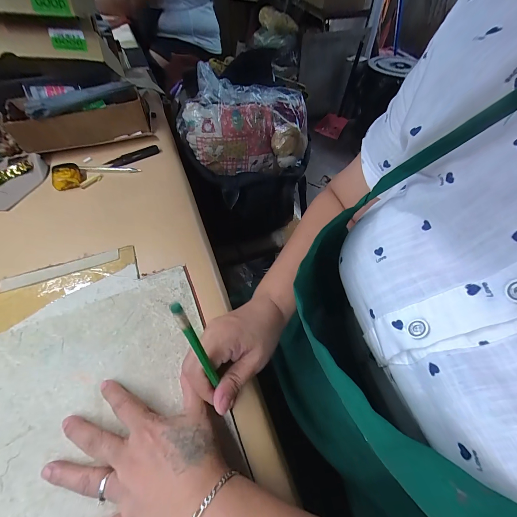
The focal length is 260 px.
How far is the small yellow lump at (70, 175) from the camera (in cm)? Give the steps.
Edge pixels: (51, 176), (86, 176)
True size ≈ 5.7 cm
Apparent size = 86 − 51 = 35 px
Distance from the camera = focal length × true size ÷ apparent size = 260 × 5.7 ÷ 35 = 42.3 cm
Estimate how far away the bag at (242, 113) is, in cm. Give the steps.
Edge pixels: (176, 118), (307, 118)
True size ≈ 29.2 cm
Apparent size = 307 − 176 = 131 px
Distance from the camera = focal length × true size ÷ apparent size = 260 × 29.2 ÷ 131 = 58.0 cm
